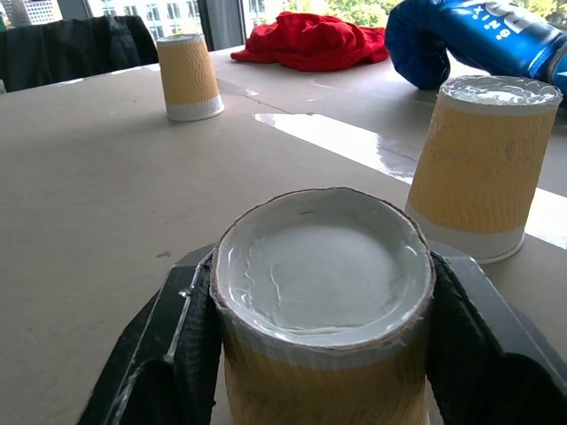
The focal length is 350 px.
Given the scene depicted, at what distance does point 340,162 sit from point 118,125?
283 mm

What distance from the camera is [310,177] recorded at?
27.0 centimetres

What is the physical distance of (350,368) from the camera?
66mm

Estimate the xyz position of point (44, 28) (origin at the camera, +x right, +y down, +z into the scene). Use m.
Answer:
(-0.685, -0.547, 1.015)

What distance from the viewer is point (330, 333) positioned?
6.8 centimetres

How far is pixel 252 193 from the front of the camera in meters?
0.258

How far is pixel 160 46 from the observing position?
1.235 ft

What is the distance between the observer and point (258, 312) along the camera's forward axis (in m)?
0.075

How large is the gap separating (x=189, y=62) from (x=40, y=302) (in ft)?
0.952

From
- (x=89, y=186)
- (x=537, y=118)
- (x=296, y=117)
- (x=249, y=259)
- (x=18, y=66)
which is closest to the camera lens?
(x=249, y=259)

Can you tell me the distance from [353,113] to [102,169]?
0.865 feet

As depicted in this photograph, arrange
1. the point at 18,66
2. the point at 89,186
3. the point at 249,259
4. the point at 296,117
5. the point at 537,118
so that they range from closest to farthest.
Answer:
1. the point at 249,259
2. the point at 537,118
3. the point at 89,186
4. the point at 296,117
5. the point at 18,66

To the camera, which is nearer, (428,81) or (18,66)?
(428,81)

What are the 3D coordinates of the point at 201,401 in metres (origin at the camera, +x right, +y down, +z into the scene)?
(-0.015, 0.037, 0.070)

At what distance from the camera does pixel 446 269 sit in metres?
0.076

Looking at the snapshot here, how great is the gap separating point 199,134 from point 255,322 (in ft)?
1.081

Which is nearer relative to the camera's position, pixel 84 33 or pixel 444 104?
pixel 444 104

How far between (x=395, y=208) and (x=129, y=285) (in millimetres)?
154

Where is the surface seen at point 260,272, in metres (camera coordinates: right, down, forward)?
(-0.004, 0.014, 0.084)

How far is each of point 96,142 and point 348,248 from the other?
0.375 meters

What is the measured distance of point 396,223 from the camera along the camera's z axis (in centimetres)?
8.6

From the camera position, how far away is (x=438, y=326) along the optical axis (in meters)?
0.075

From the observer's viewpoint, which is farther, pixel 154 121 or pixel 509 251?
pixel 154 121
